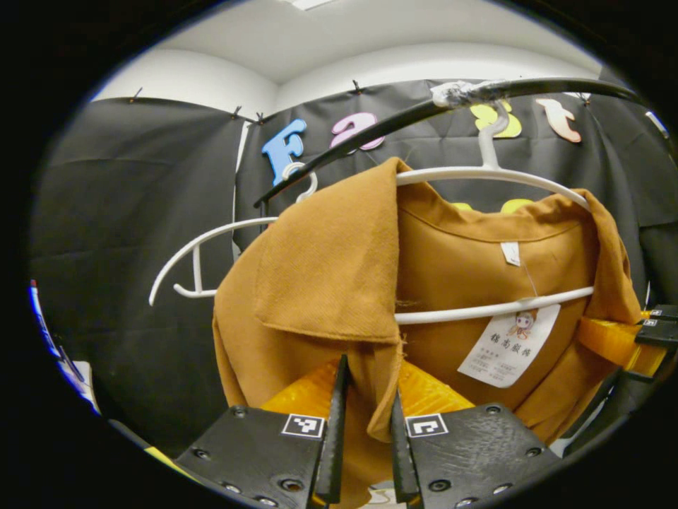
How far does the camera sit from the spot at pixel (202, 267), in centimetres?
74.1 centimetres
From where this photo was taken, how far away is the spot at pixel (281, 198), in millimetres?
848 millimetres
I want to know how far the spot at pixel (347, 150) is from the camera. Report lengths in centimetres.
21.1 centimetres
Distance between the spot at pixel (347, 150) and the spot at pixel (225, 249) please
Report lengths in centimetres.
76.6 centimetres
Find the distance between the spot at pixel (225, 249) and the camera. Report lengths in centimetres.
82.0 centimetres
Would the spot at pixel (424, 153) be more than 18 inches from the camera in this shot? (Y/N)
Y
